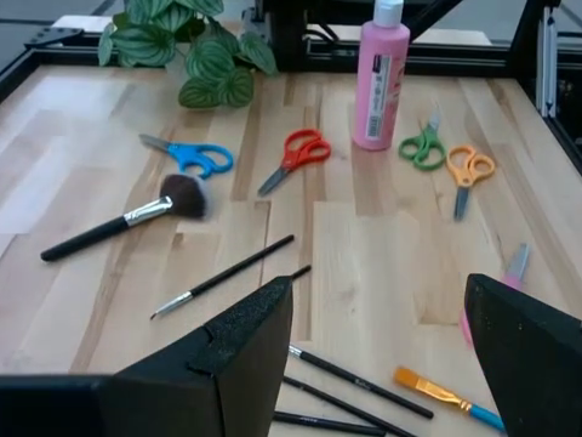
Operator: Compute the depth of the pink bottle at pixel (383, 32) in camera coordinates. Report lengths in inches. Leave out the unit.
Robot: 15.1
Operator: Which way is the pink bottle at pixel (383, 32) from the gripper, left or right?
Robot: right
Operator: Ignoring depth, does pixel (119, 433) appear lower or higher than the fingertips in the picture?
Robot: lower
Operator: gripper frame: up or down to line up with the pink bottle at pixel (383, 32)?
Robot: up
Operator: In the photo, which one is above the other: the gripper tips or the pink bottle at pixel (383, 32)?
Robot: the pink bottle at pixel (383, 32)
